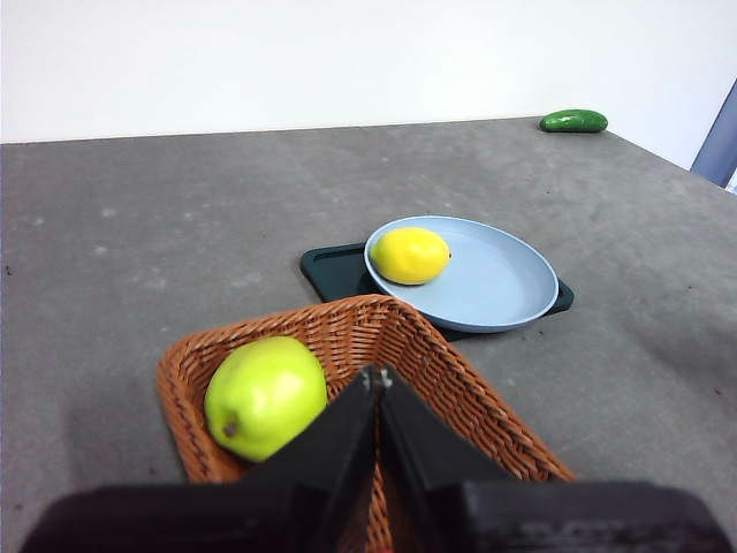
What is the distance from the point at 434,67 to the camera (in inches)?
35.30

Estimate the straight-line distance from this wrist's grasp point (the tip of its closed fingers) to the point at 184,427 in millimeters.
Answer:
204

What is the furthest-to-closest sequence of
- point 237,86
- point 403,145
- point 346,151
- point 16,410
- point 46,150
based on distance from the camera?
point 403,145, point 346,151, point 237,86, point 46,150, point 16,410

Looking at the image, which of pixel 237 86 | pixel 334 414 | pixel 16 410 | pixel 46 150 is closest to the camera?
pixel 334 414

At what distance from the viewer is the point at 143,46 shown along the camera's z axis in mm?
666

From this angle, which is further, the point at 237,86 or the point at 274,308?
the point at 237,86

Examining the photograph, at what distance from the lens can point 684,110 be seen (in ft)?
4.29

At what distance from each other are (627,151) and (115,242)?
0.92m

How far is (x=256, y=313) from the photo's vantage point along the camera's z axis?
47.8 centimetres

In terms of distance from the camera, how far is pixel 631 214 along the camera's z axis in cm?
78.6

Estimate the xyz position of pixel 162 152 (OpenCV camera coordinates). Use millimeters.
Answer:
(-286, -167, 701)

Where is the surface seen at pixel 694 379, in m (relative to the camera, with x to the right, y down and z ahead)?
(0.303, 0.098, 0.501)

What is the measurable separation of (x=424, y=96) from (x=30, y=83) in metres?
0.59

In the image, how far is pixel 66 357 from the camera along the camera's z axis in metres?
0.40

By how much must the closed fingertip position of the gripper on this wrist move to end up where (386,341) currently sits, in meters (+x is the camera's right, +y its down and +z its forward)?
(0.007, 0.025, 0.291)

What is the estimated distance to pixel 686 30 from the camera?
1133 mm

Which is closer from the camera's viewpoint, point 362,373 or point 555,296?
point 362,373

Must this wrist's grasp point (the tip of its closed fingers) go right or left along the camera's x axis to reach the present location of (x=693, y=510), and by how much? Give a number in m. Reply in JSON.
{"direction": "right", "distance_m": 0.032}

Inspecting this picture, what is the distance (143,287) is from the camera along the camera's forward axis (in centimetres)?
48.3

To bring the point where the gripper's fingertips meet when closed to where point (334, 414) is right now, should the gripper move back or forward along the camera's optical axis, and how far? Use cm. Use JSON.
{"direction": "back", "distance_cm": 3.1}

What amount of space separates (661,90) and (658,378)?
0.98 m

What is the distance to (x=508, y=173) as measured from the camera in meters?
0.84

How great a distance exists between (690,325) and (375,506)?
1.420ft

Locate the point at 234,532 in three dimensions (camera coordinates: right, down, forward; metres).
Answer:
(-0.014, 0.025, 0.052)

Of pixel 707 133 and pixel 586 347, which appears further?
pixel 707 133

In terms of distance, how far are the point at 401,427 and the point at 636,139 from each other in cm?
139.4

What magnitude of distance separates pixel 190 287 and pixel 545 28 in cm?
80.9
